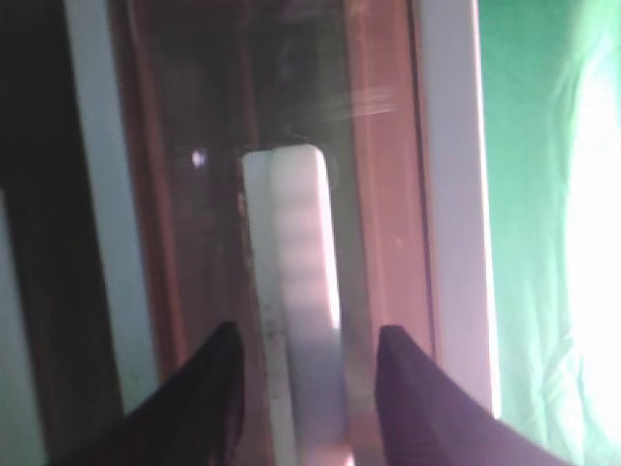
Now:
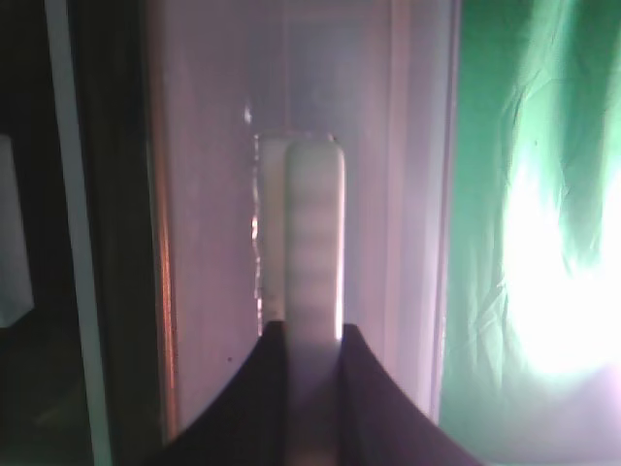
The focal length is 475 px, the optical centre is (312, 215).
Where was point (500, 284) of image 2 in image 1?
[569, 335]
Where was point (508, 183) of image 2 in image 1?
[571, 196]
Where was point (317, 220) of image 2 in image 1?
moved
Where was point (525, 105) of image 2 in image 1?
[584, 85]
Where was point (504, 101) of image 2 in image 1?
[554, 83]
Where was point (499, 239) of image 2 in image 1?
[564, 273]
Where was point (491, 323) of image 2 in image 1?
[563, 388]
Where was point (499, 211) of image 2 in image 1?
[561, 234]
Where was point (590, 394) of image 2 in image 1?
out of view
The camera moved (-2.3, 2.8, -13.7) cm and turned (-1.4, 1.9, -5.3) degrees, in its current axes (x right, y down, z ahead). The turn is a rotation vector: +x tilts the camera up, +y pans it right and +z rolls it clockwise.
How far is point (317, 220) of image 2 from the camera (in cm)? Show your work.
Same point in image 1: it moved, so can't triangulate
Depth by eye ≈ 9.6 cm
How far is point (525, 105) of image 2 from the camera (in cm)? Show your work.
Same point in image 1: (584, 85)
Lens distortion: small
Without the rotation = (584, 85) rotated by (1.4, -1.9, 5.3) degrees = (576, 100)
Disparity in x = 576 - 525 = 51 px
Pixels from centre = 576 - 312 = 264 px
Depth = (focal length * move right - pixels from centre * move ahead) / disparity = (475 * (-2.3) - 264 * (-13.7)) / 51 = (-1092.5 - (-3616.8)) / 51 = 2524.3 / 51 = 49.5 cm
